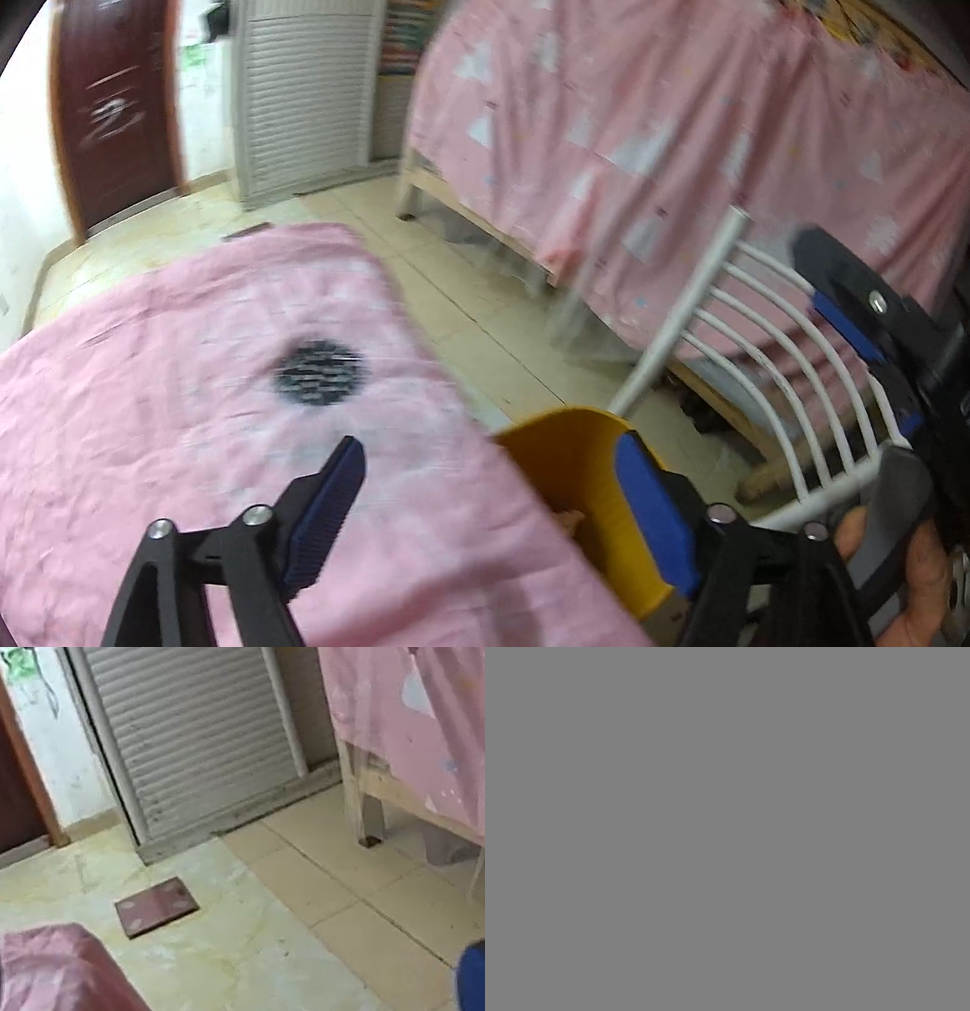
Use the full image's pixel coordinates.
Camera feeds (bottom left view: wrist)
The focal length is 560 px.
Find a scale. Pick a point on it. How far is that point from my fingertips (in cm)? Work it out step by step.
Where the fingertips would meet: pixel (233, 949), depth ≈ 12.9 cm
Scale: pixel (156, 909), depth ≈ 189.0 cm
Forward = object depth − fingertip depth = 189.0 − 12.9 = 176.1 cm
Right of the fingertips ≈ -25.0 cm
Down from the fingertips ≈ 35.7 cm
Straight-line distance = √(forward² + right² + down²) = √(176.1² + (-25.0)² + 35.7²) = 181.4 cm
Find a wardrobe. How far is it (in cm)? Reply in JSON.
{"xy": [165, 660], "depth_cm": 204.5}
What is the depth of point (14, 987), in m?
0.36
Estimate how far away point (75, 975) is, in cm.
35.8
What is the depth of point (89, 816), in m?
2.73
